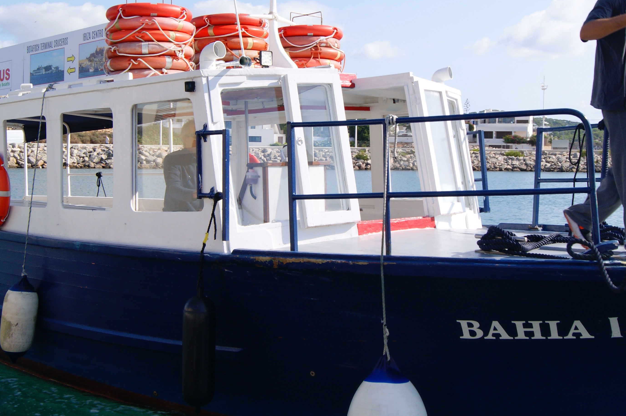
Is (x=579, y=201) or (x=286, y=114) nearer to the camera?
(x=286, y=114)

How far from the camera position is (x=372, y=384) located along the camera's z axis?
153 inches

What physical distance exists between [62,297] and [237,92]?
2.35 meters

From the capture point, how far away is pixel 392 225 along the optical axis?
6.09 metres

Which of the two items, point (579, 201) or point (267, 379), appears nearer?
point (267, 379)

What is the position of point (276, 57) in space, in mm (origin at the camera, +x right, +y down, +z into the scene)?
(-352, -1468, 6379)

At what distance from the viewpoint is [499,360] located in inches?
162

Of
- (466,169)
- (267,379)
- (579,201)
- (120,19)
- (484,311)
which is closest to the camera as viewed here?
(484,311)

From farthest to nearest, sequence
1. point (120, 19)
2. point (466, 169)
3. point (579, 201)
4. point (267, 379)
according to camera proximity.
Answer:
point (579, 201) > point (466, 169) > point (120, 19) > point (267, 379)

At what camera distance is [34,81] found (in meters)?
14.2

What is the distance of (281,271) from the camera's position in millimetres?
4450

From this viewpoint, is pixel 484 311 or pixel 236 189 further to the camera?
pixel 236 189

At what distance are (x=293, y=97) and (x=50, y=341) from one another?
10.3ft

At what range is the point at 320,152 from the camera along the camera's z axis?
5780 mm

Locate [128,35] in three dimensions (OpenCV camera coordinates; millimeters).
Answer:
(-1595, -1492, 5690)

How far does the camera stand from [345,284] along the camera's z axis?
4.26 meters

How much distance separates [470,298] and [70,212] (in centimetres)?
363

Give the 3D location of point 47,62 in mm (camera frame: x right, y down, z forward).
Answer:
(-5244, -2893, 13086)

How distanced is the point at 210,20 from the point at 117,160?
5.92ft

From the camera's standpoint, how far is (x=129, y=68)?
5.73 metres

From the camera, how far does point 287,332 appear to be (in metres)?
4.57

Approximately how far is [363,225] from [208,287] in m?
1.63

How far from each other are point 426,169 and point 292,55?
185 cm
